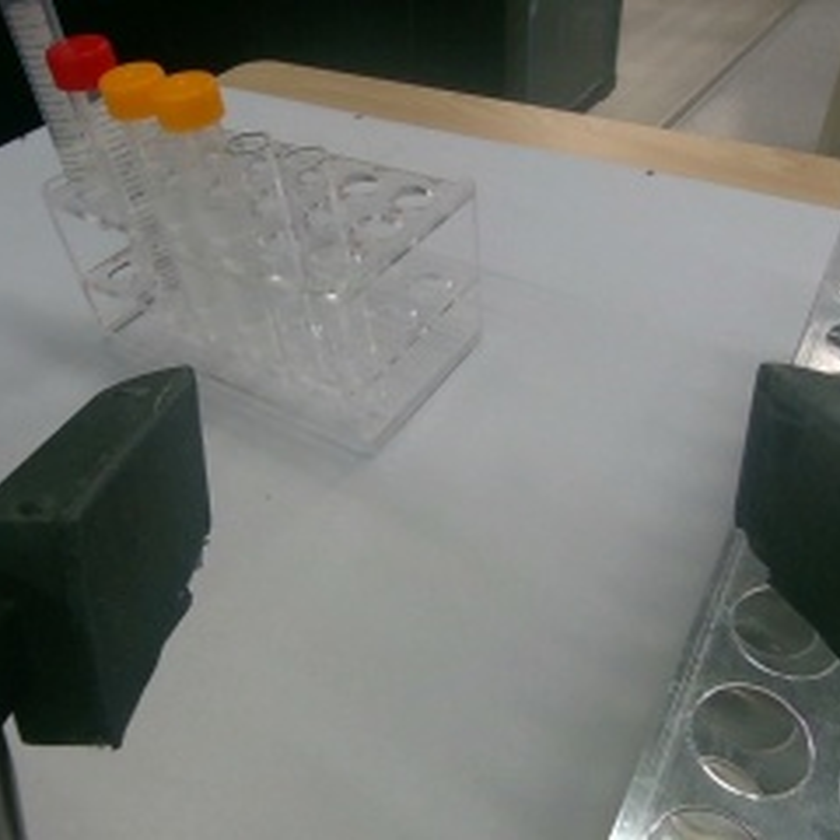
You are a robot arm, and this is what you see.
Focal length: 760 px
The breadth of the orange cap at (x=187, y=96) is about 2.0 cm.
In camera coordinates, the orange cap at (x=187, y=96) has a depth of 22.8 cm.
